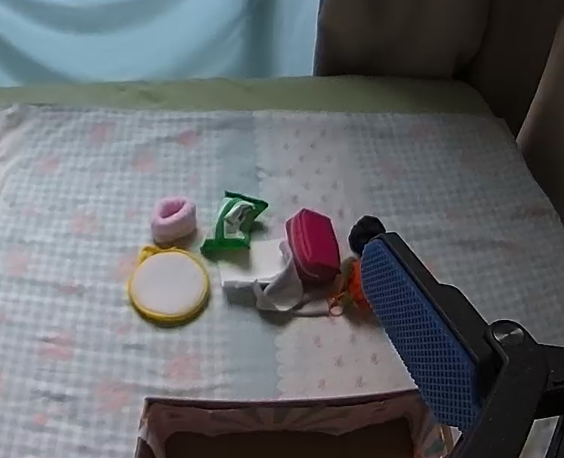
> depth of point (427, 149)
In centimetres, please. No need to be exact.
I'd say 84 centimetres.
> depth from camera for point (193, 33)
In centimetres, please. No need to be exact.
About 105 centimetres from the camera.
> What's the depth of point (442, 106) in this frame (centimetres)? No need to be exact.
That's 94 centimetres.
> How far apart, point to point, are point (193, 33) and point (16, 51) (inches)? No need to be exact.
That's roughly 19 inches.
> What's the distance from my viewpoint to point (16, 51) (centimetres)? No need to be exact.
100 centimetres.
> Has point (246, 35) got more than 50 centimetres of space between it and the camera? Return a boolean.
true
